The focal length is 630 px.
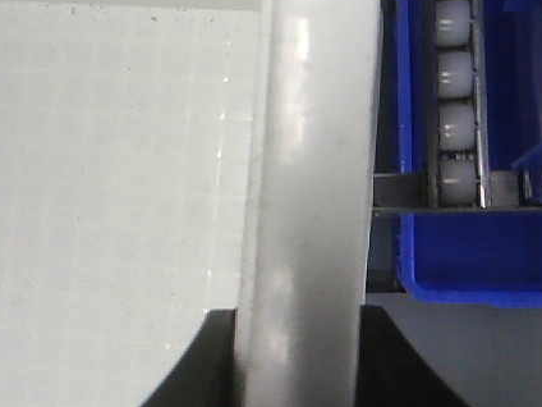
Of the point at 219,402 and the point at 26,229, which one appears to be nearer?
the point at 219,402

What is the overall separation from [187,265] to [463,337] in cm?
74.8

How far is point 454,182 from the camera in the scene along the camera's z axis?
1.365 feet

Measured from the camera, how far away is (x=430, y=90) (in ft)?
1.401

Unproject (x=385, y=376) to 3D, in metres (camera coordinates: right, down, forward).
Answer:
(0.018, 0.026, 0.098)

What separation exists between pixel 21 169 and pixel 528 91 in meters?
0.295

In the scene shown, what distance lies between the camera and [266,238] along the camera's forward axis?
0.091m

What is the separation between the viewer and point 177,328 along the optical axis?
1.062ft

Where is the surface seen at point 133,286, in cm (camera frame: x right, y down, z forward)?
(-6.7, 4.0, 31.6)

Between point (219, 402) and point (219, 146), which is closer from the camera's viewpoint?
point (219, 402)

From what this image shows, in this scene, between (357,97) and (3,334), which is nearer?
(357,97)

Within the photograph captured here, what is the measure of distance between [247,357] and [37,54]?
279 millimetres

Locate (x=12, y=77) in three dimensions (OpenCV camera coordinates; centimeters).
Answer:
(-13.2, -6.5, 33.1)

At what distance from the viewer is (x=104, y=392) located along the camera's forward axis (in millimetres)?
317

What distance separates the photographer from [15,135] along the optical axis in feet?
1.083

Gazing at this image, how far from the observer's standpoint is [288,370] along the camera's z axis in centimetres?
9.4

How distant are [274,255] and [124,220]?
238 millimetres

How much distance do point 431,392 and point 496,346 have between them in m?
0.964

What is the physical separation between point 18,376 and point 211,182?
13.5 cm

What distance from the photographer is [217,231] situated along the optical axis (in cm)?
32.1

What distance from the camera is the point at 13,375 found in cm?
32.4
